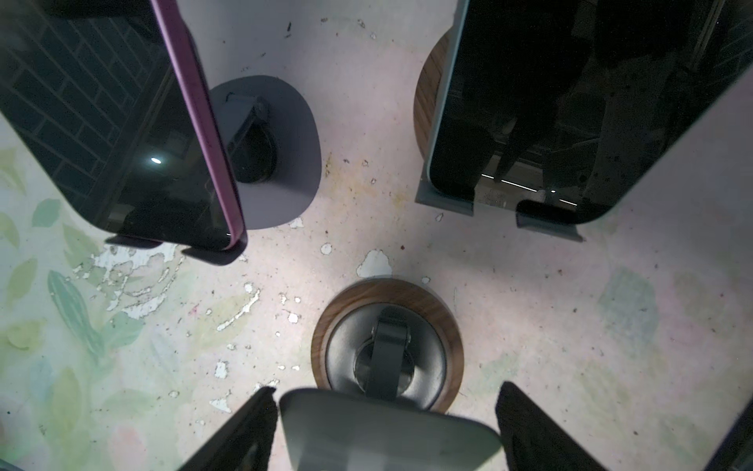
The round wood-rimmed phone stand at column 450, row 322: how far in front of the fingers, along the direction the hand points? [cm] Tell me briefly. Around 5.9 centimetres to go.
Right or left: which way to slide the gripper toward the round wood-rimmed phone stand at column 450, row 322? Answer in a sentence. That's right.
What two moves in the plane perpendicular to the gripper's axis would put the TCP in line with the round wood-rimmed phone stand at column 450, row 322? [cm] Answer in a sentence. Move the gripper 4.1 centimetres to the right and 2.0 centimetres down.
